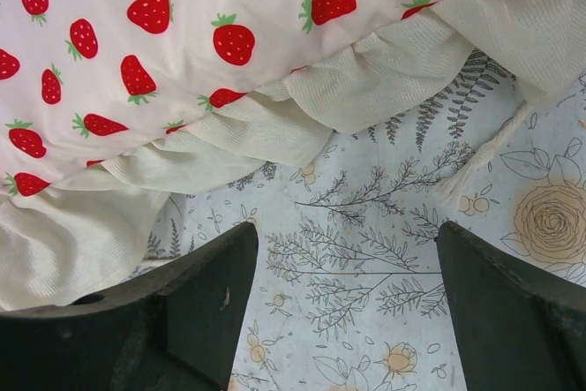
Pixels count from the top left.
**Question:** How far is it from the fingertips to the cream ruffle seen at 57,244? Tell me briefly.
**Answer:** 0.188 m away.

